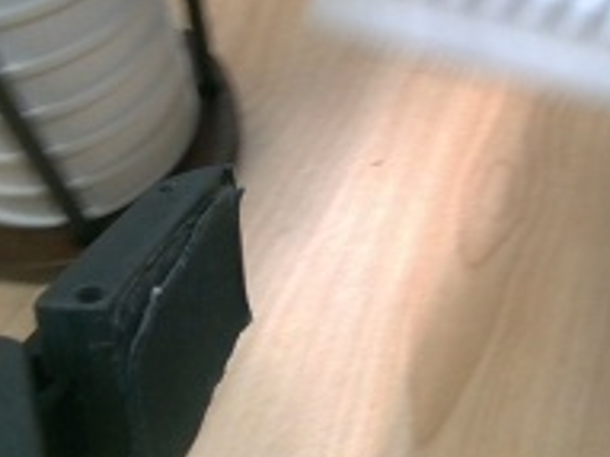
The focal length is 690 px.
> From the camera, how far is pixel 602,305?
about 20 centimeters
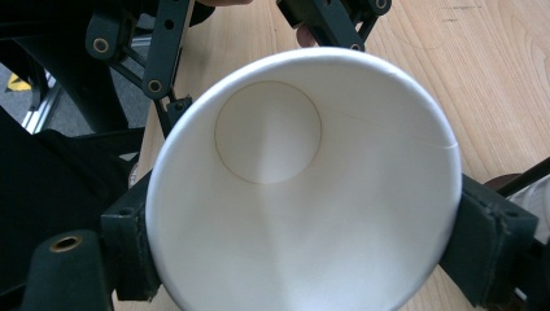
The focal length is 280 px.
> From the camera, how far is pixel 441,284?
about 17 centimeters
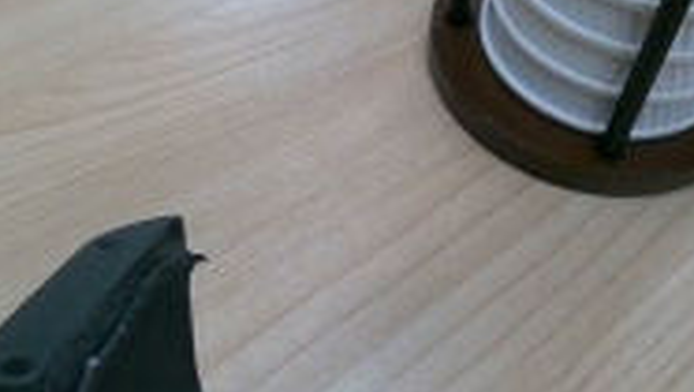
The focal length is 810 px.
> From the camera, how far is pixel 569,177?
about 22 centimeters
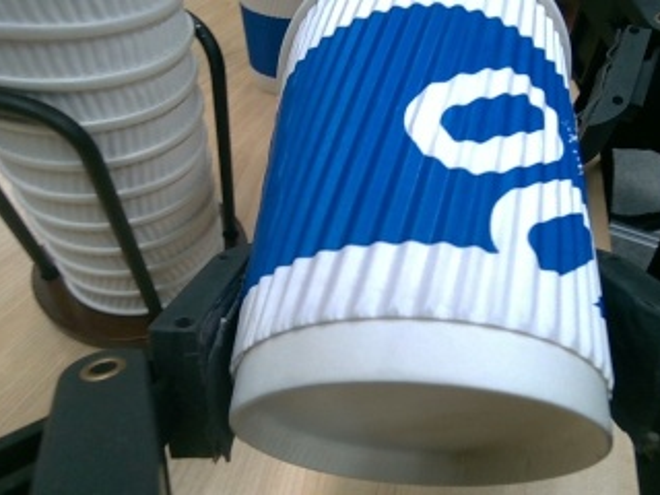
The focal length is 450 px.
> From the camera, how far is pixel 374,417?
about 7 centimeters
